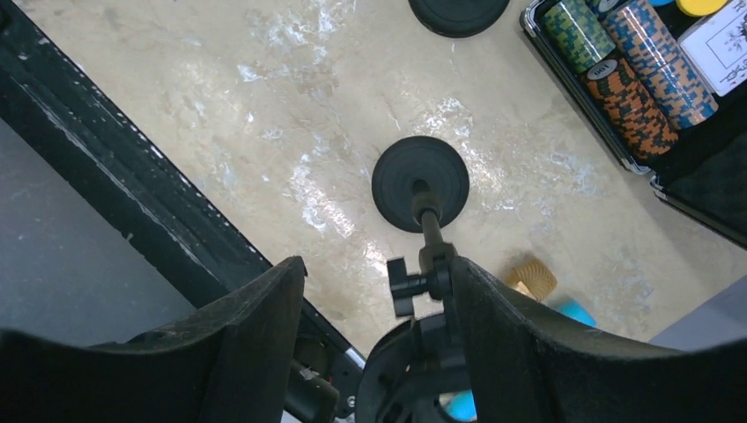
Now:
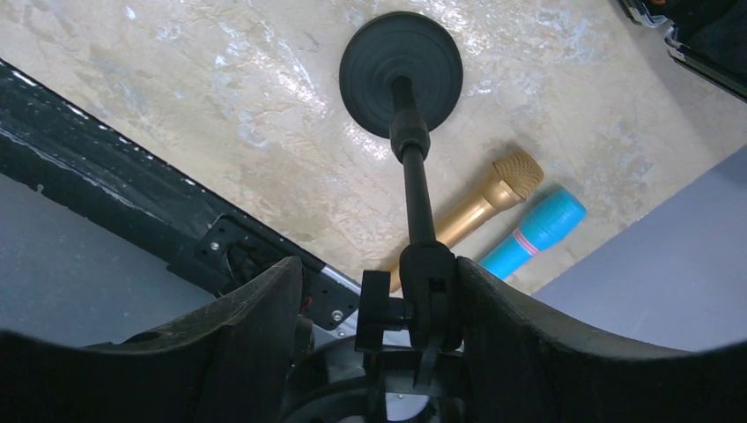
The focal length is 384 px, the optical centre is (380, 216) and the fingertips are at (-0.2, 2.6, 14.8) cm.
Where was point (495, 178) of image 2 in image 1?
[514, 279]
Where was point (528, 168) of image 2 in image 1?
[543, 274]
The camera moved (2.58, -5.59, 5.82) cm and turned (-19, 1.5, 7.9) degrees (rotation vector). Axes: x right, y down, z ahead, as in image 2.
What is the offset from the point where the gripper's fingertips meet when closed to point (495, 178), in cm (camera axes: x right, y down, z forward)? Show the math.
Match in image 1: (514, 279)
Lens distortion: small
Without the rotation = (514, 279) rotated by (19, -1.5, -7.9) degrees = (502, 132)
Shift in y = 132 − 178 = -46 px
Pixels from centre = 132 − 216 = -84 px
Depth = (focal length × move down − pixels from centre × move ahead) ÷ shift = (384 × (-5.59) − (-84) × 5.82) ÷ (-46) = (-2146.56 − (-488.88)) ÷ (-46) = -1657.68 ÷ (-46) = 36.0 cm
Right of the camera = (x − centre x) × depth ÷ focal length = (495 − 380) × 36.0 ÷ 384 = 10.8 cm
Down from the camera = (y − centre y) × depth ÷ focal length = (178 − 216) × 36.0 ÷ 384 = -3.6 cm
Offset = (right, down, depth) − fingertips = (10.8, -3.6, 36.0) − (-0.2, 2.6, 14.8) = (11.0, -6.2, 21.2) cm
Between the fingers? no
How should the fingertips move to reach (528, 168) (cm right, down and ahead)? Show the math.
Match in image 1: (543, 274)
Lens distortion: small
Without the rotation = (543, 274) rotated by (19, -1.5, -7.9) degrees = (531, 123)
Shift in y = 123 − 168 = -45 px
Pixels from centre = 123 − 216 = -93 px
Depth = (focal length × move down − pixels from centre × move ahead) ÷ shift = (384 × (-5.59) − (-93) × 5.82) ÷ (-45) = (-2146.56 − (-541.26)) ÷ (-45) = -1605.3 ÷ (-45) = 35.7 cm
Right of the camera = (x − centre x) × depth ÷ focal length = (528 − 380) × 35.7 ÷ 384 = 13.8 cm
Down from the camera = (y − centre y) × depth ÷ focal length = (168 − 216) × 35.7 ÷ 384 = -4.5 cm
Offset = (right, down, depth) − fingertips = (13.8, -4.5, 35.7) − (-0.2, 2.6, 14.8) = (14.0, -7.1, 20.9) cm
Between the fingers? no
